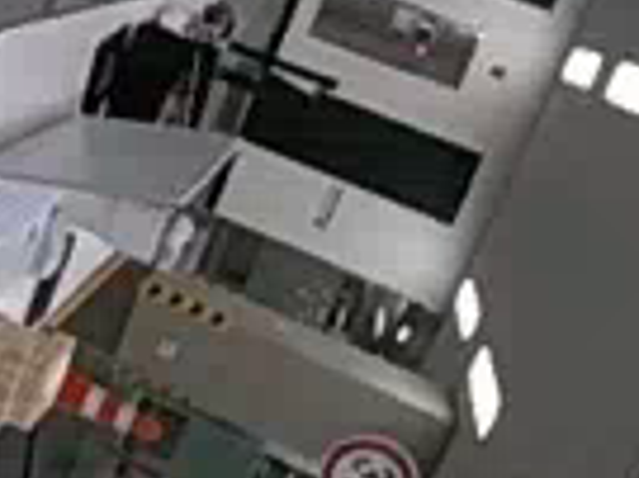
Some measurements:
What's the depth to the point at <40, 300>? 156.9 centimeters
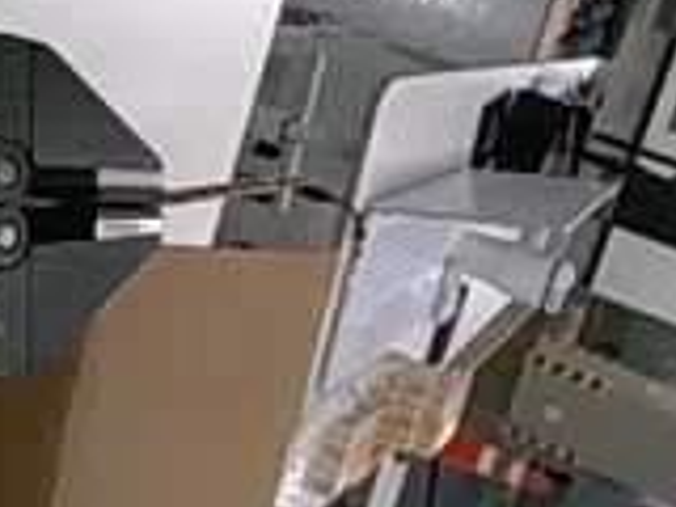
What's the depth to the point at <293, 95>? 219.2 centimeters
